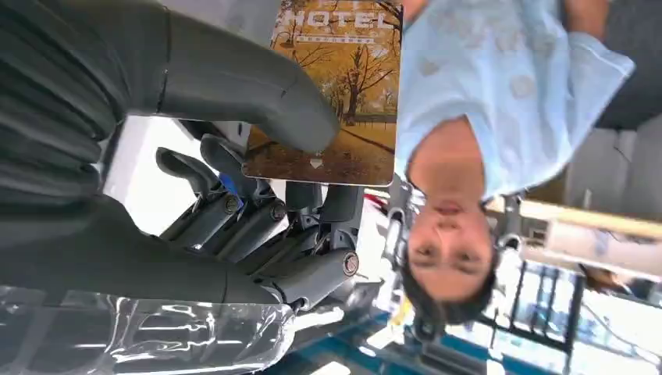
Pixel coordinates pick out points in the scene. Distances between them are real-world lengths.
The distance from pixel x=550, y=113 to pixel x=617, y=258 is 206.9 cm.
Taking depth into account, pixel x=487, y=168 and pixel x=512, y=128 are 8.5 cm apart.
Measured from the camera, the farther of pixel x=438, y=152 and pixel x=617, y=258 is pixel x=617, y=258.
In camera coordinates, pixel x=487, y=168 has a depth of 65.5 cm.
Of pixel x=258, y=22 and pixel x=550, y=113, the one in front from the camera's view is pixel x=550, y=113.
